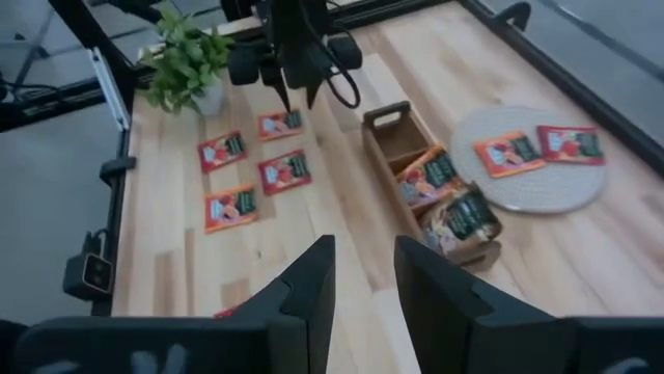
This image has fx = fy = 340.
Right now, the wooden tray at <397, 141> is 17 in from the gripper tips.
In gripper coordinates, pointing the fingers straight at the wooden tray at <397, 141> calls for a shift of 3 in right and 2 in down.
